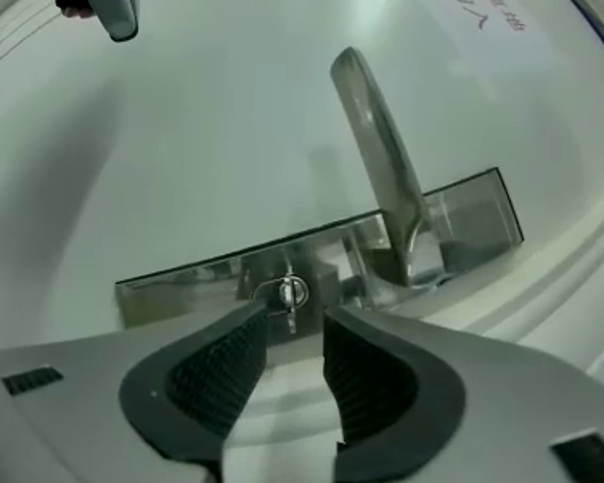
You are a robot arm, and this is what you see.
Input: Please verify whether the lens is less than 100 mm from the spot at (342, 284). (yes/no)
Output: No
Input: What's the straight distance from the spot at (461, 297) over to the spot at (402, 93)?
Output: 179 mm
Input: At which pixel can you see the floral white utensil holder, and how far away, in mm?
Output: I can't answer that: there isn't a floral white utensil holder in the photo.
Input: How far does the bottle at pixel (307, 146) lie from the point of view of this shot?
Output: I can't spot any bottle.
